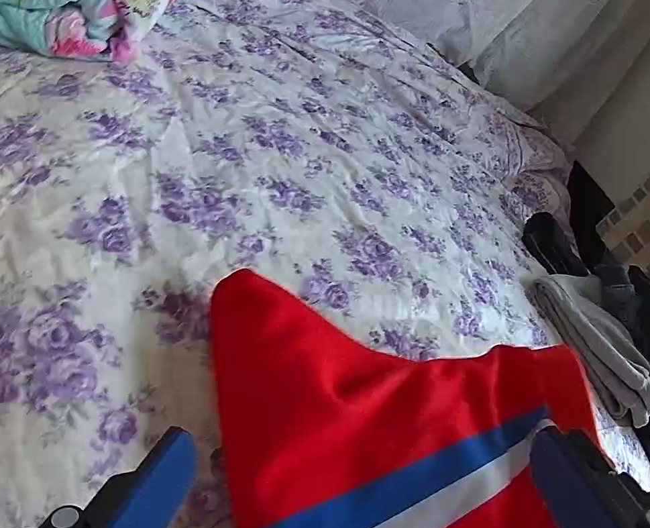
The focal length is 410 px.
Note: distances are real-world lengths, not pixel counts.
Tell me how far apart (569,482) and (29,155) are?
1.003 ft

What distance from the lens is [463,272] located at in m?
0.446

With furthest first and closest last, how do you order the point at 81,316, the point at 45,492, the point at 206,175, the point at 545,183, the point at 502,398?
the point at 545,183
the point at 206,175
the point at 502,398
the point at 81,316
the point at 45,492

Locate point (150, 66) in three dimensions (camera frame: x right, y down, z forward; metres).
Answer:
(-0.182, -0.209, 0.369)

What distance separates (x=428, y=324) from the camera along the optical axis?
1.118ft

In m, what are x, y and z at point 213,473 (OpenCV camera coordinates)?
(-0.054, 0.095, 0.171)

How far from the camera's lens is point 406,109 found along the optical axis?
0.698 metres

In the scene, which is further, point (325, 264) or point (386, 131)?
point (386, 131)

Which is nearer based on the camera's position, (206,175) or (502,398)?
(502,398)

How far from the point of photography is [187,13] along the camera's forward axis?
1.675ft

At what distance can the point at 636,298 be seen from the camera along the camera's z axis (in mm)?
535

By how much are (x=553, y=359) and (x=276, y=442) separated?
0.697ft

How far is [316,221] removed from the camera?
355 mm

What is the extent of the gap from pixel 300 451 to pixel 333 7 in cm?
71.7

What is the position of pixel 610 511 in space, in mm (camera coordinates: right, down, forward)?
(56, 48, 56)

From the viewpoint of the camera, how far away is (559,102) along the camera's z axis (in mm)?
905

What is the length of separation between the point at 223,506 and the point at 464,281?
34.0cm

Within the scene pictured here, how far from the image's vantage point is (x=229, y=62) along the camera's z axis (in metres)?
0.490

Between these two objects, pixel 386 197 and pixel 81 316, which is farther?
pixel 386 197

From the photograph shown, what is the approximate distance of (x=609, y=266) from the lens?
0.588 meters

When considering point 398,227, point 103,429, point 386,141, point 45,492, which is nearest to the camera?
point 45,492

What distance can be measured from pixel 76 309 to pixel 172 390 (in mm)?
62

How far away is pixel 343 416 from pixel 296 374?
0.032m
